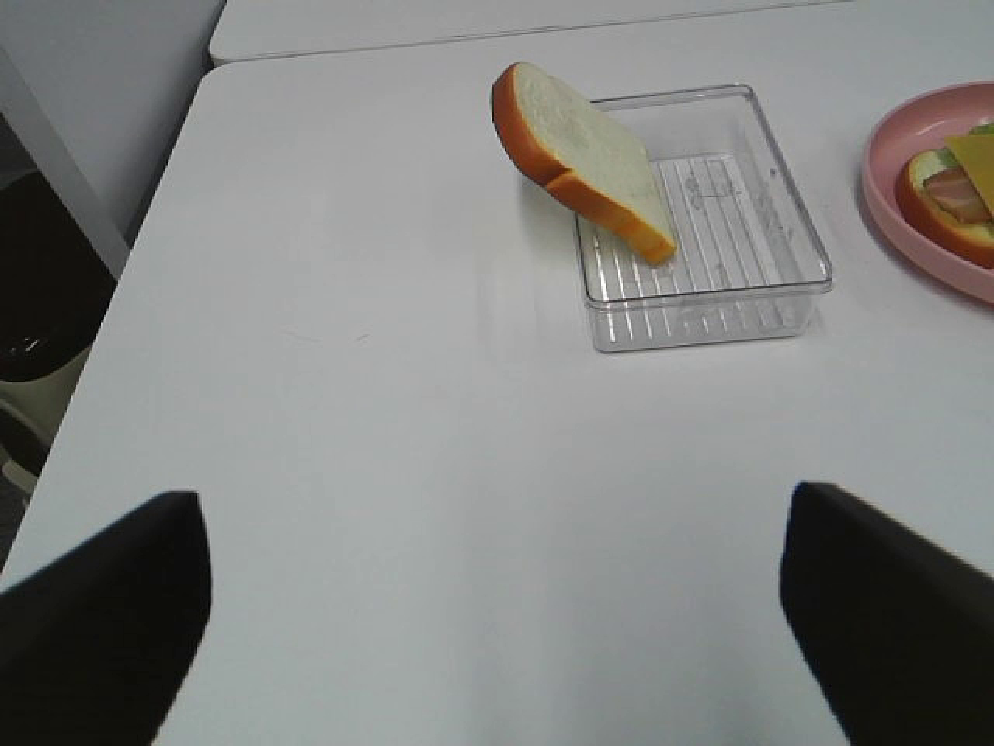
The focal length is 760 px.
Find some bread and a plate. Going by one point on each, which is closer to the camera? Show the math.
Bread: pixel (561, 140), depth ≈ 44.3 cm
Plate: pixel (917, 128), depth ≈ 53.3 cm
Depths: 44.3 < 53.3
Closer: bread
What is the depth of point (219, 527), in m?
0.396
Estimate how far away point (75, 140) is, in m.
0.530
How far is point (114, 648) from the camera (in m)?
0.093
